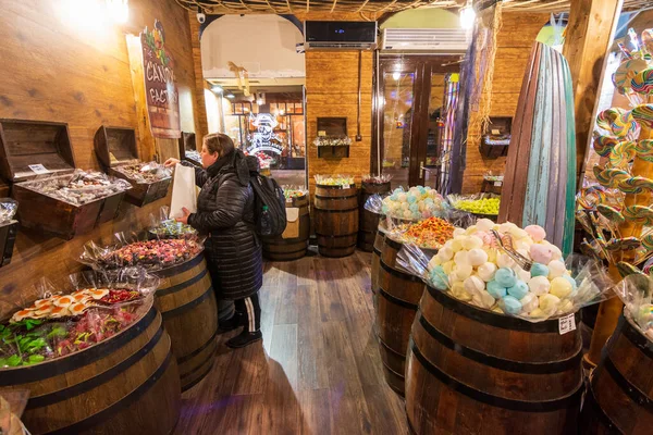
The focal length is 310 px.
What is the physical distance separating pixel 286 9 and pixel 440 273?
304cm

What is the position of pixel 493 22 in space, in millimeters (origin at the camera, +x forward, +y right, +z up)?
(1886, 1014, 1186)

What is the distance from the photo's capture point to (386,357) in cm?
202

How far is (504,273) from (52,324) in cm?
178

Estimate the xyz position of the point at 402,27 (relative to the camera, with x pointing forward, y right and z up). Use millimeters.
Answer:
(4207, 1025, 2573)

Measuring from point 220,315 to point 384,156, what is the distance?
11.0ft

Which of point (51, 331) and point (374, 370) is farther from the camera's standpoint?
point (374, 370)

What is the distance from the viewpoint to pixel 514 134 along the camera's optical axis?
1.63 meters

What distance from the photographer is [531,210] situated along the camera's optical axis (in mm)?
1574

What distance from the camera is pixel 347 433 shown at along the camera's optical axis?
69.2 inches

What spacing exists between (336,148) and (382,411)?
346 centimetres

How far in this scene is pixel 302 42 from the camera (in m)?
4.20

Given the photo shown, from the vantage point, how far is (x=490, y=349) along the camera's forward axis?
1021 millimetres

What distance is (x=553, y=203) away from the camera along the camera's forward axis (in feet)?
5.08

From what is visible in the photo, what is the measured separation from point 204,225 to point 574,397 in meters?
2.09

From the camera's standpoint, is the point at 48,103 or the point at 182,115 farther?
the point at 182,115

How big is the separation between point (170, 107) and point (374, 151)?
289cm

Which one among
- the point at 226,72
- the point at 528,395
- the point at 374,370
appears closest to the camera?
the point at 528,395

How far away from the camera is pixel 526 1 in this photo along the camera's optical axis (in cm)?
276

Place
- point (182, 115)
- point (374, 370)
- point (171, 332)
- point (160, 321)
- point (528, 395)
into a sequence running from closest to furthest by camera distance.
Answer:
point (528, 395), point (160, 321), point (171, 332), point (374, 370), point (182, 115)

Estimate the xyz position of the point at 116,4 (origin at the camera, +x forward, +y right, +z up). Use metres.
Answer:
(2.05, -1.38, 1.40)

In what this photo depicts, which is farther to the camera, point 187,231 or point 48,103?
point 187,231

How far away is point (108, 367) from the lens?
3.79 ft
